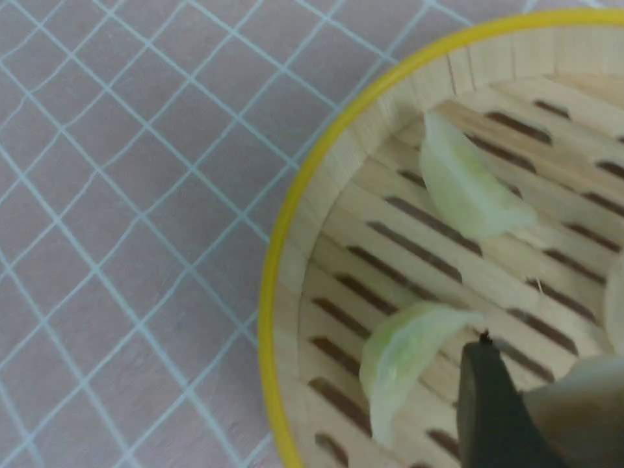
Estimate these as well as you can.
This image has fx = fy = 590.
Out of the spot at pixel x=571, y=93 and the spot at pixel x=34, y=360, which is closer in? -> the spot at pixel x=571, y=93
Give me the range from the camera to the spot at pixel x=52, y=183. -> approximately 42.7 cm
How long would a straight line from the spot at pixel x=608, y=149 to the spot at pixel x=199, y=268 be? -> approximately 22.8 cm
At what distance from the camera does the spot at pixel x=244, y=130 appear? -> approximately 38.6 cm
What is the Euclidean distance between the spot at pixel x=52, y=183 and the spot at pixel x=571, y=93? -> approximately 34.2 cm
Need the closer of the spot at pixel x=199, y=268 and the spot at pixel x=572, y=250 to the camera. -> the spot at pixel x=572, y=250
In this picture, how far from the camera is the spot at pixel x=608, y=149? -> approximately 26.3 cm
